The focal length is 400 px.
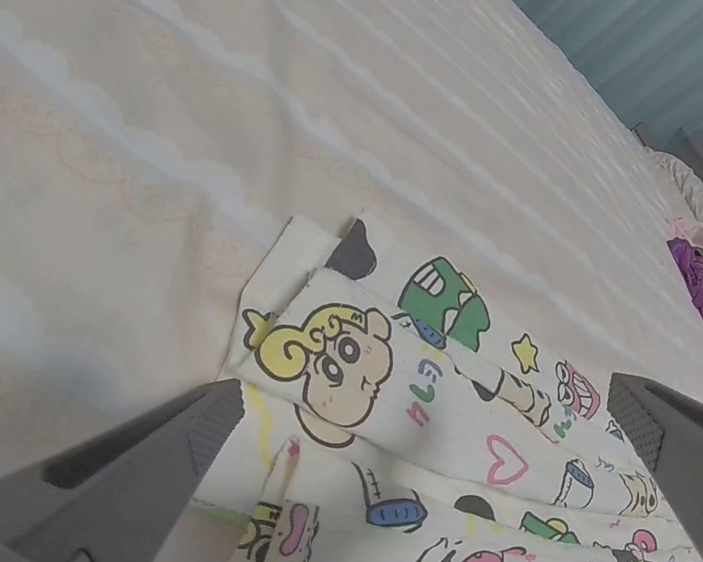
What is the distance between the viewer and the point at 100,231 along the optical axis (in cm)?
12.0

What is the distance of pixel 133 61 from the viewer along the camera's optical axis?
0.485ft

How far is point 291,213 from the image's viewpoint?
0.168m

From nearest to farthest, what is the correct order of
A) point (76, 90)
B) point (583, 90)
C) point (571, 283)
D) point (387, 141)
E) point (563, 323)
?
1. point (76, 90)
2. point (387, 141)
3. point (563, 323)
4. point (571, 283)
5. point (583, 90)

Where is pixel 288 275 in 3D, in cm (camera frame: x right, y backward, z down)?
(-2.4, -15.6, -0.2)

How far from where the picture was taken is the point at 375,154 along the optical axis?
21.7 centimetres

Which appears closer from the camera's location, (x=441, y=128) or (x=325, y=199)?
(x=325, y=199)

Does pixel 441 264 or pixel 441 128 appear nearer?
pixel 441 264

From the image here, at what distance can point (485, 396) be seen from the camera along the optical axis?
17.7 centimetres

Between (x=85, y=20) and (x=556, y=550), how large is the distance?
309 millimetres

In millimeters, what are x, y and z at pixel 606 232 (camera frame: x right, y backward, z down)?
(301, -413, -47)

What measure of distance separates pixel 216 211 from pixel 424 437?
0.116 meters

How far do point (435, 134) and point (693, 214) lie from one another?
52.93 inches

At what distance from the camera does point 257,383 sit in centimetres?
13.2

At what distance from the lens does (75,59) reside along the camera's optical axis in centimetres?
13.2

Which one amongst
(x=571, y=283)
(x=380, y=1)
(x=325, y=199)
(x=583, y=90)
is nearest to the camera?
(x=325, y=199)

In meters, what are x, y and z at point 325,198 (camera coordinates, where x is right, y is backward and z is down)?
(-0.012, -0.183, -0.037)

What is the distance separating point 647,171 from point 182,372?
1263mm

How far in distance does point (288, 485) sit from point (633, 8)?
1773mm

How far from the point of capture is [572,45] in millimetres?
1243

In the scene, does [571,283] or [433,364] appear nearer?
[433,364]

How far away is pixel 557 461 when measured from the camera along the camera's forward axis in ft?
0.599

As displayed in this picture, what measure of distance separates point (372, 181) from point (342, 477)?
140 mm
